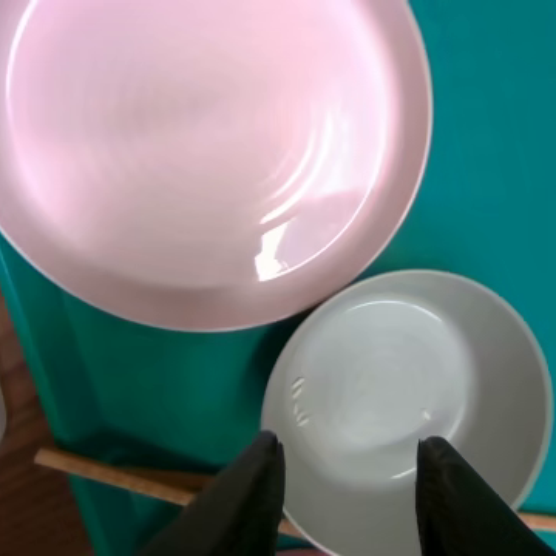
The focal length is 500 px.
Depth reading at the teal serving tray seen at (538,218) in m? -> 0.257
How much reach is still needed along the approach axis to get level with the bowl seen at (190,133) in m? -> 0.150
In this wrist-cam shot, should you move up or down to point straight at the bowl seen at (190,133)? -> up
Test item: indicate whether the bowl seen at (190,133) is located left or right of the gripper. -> left
